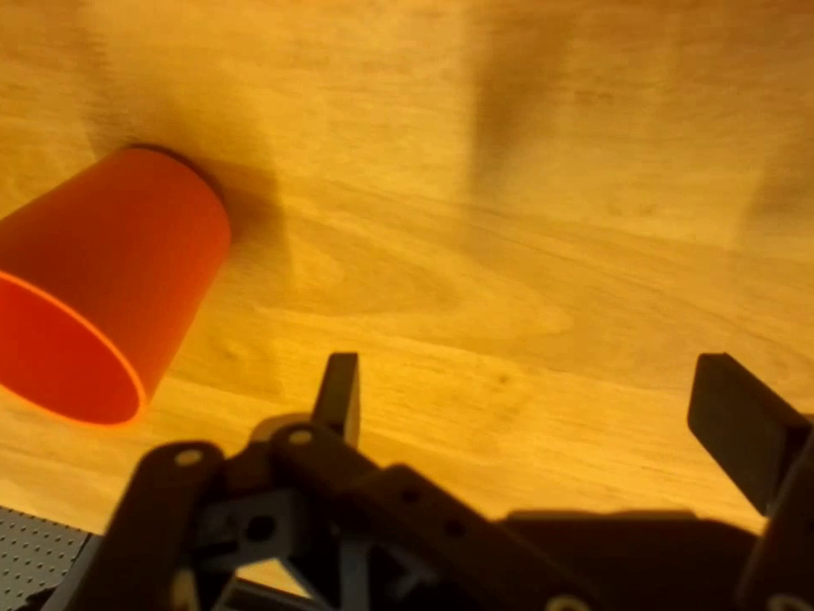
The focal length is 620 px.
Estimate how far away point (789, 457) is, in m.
0.122
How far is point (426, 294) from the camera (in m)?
0.261
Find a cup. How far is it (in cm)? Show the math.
Location: (115, 254)
Opposite edges: (37, 198), (155, 389)
Size in pixels = sqrt((155 - 37)^2 + (389 - 198)^2) = 225 px
Real size: about 7.6 cm
Depth = focal length * real size / size in pixels = 620 * 7.6 / 225 = 20.9 cm
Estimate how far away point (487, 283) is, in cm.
24.8
